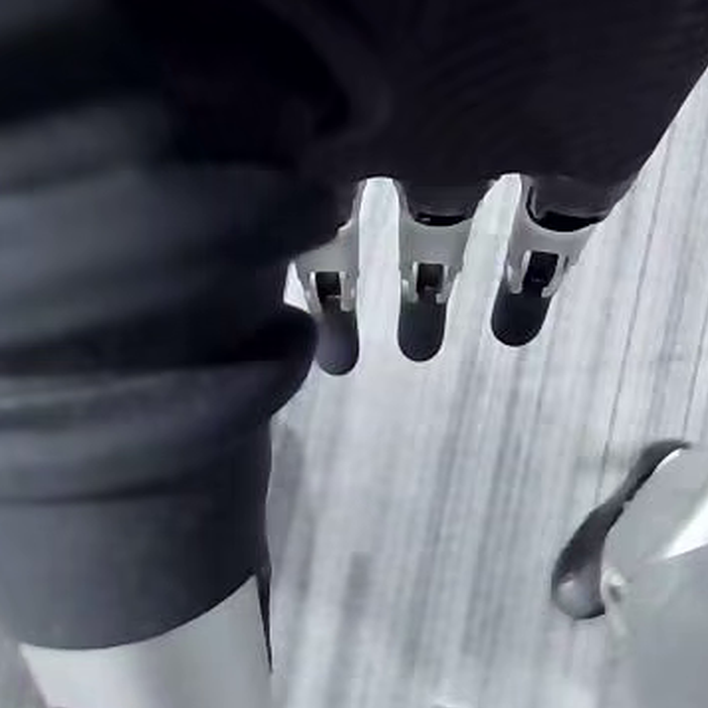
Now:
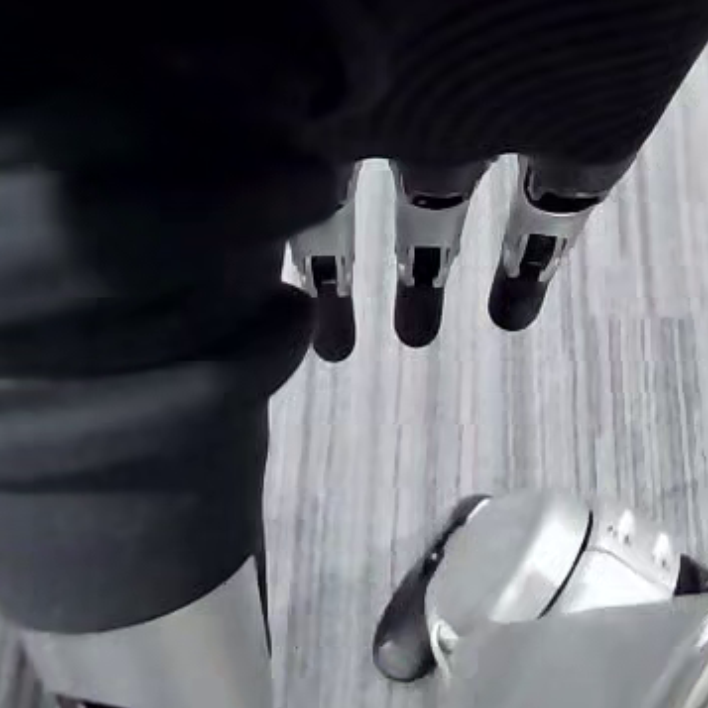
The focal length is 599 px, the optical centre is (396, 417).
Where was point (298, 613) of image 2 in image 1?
[488, 549]
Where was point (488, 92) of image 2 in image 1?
on the gripper
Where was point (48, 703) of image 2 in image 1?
hidden
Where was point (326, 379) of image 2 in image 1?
hidden
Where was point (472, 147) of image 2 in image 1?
on the gripper
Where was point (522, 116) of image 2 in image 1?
on the gripper
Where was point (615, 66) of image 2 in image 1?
on the gripper
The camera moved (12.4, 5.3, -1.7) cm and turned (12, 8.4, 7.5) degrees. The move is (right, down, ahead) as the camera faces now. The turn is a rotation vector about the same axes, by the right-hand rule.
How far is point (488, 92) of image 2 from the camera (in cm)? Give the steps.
In image 1: it moves with the camera, so can't triangulate
Depth: about 6.2 cm
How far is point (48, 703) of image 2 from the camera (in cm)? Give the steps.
In image 1: hidden, so can't triangulate
Depth: about 57.6 cm
